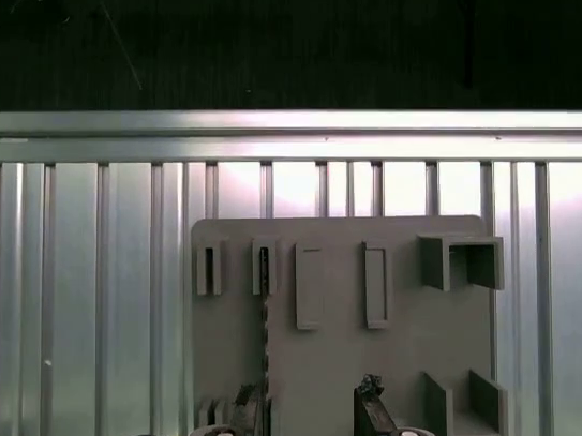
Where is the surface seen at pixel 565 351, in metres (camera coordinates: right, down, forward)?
(0.197, 0.096, 0.310)

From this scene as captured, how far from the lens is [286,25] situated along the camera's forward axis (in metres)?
1.094

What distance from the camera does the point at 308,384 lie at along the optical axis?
297 millimetres

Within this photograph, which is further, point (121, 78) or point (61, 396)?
point (121, 78)

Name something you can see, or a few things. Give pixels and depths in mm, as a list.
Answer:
- grey fixture plate (340, 382): 297 mm

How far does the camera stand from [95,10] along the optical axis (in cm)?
107.9

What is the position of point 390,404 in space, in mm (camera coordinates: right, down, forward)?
(69, 130, 298)

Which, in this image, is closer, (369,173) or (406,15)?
(369,173)

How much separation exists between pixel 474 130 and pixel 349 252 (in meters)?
0.127

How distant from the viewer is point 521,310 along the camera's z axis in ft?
1.015

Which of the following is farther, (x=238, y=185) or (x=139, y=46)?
(x=139, y=46)

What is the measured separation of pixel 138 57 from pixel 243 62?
0.274 m

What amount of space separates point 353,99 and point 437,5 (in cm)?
33.6

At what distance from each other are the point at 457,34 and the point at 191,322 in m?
1.102

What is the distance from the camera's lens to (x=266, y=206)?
0.307 metres

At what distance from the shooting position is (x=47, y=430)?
296mm

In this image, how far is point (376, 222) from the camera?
0.984 ft

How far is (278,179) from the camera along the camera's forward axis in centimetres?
30.5
